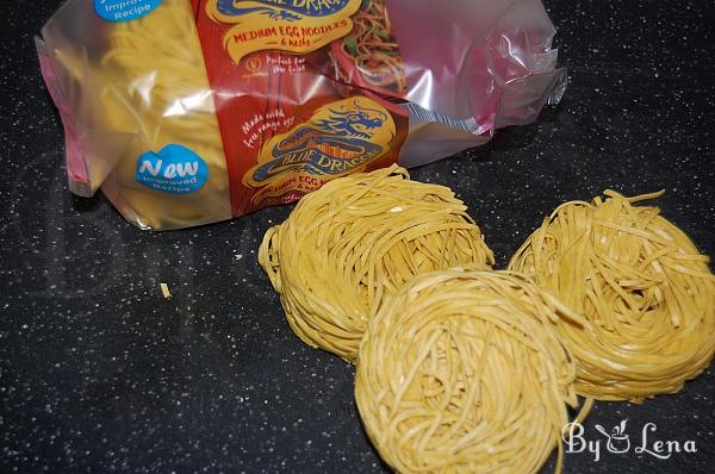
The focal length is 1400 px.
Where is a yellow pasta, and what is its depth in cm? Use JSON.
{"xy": [364, 251], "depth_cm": 62.1}
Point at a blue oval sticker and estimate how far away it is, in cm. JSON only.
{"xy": [173, 170], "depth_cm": 61.9}
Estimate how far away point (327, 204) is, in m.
0.640
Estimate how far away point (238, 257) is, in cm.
67.3
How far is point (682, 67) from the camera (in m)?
0.759
